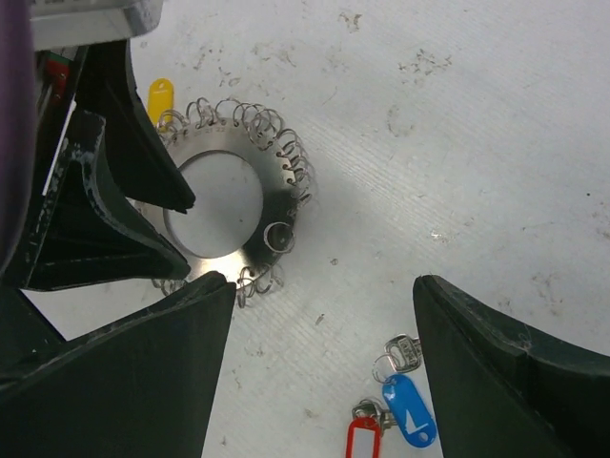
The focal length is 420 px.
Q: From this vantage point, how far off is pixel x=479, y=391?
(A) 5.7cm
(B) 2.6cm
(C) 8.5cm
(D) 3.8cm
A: (C)
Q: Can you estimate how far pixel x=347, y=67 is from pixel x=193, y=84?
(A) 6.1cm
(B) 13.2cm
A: (B)
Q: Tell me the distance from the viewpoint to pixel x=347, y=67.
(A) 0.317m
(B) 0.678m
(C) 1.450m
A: (A)
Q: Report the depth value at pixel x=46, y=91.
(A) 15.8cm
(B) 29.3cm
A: (A)
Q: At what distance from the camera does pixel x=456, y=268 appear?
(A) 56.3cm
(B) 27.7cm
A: (B)
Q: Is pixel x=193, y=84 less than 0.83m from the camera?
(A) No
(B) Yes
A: (B)
